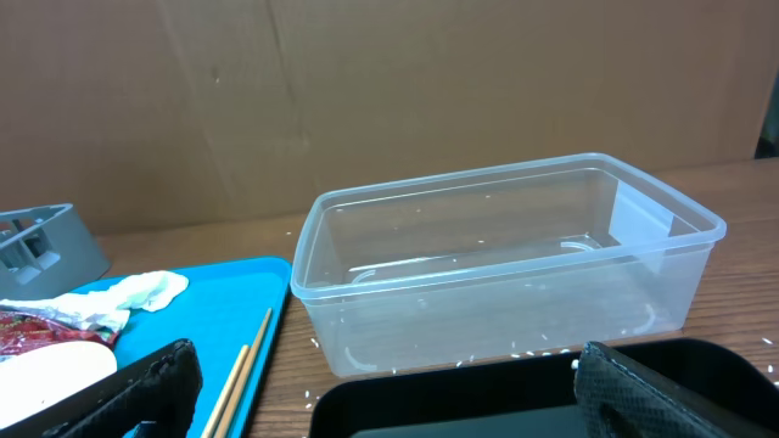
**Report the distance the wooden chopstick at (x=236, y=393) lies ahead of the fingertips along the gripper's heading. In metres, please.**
About 0.158 metres, forward only.

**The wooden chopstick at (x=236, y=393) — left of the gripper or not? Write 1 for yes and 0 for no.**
1

